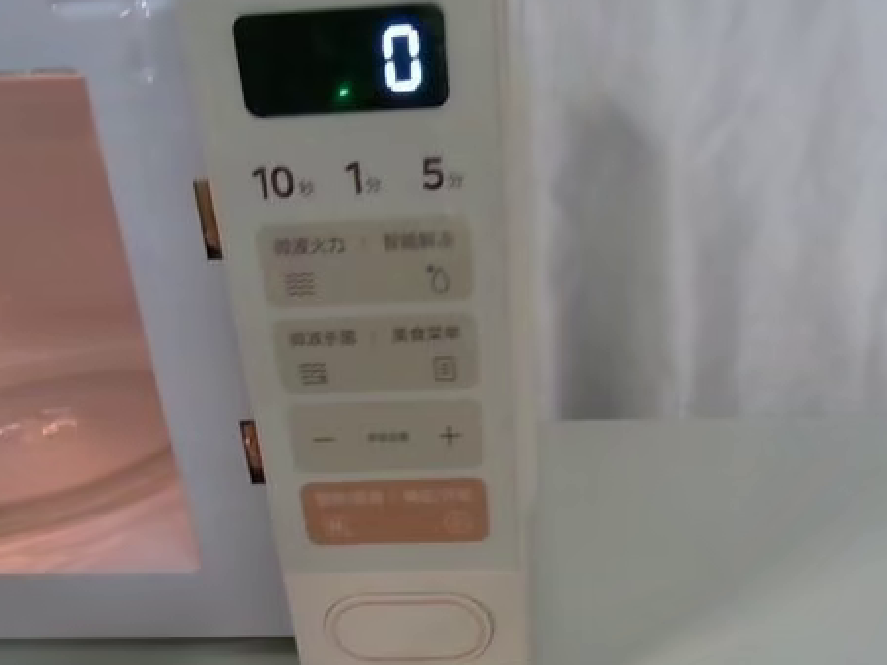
Input: Next: overall length of the button at [408, 626]. Use mm.
Output: 58mm.
Input: Range to the button at [408, 626]? Use mm.
Output: 265mm.
